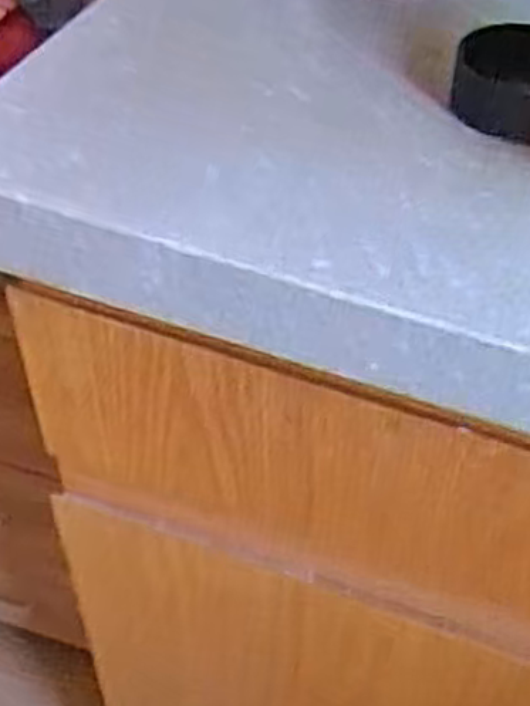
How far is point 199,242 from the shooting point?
1.461 ft

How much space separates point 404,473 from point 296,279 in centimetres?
14.8

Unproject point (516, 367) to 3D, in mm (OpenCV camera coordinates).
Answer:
(107, 6, 407)

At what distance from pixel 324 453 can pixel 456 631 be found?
15.9 cm

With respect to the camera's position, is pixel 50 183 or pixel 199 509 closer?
pixel 50 183

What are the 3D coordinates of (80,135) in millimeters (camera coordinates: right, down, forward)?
(-87, -102, 506)

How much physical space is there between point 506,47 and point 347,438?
0.729 ft

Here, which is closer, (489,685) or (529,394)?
(529,394)

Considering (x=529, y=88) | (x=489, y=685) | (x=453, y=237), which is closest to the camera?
(x=453, y=237)

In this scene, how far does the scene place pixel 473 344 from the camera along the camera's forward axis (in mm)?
410

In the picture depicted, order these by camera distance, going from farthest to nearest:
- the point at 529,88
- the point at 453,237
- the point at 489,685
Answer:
1. the point at 489,685
2. the point at 529,88
3. the point at 453,237

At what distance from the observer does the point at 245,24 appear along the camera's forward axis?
23.76 inches

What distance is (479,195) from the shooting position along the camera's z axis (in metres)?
0.481

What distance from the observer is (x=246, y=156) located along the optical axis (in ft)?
1.648

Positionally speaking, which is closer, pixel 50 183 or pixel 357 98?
pixel 50 183

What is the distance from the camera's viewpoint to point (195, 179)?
48.7 cm

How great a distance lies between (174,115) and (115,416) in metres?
0.177

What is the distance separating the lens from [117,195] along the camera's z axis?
18.73 inches

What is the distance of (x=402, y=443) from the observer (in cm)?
50.5

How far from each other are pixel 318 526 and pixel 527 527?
0.133 metres

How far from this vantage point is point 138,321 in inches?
20.87

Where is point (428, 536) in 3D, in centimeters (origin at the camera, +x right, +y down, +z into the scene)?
(9.5, 10.6, 55.0)

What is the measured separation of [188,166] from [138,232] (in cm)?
5.7
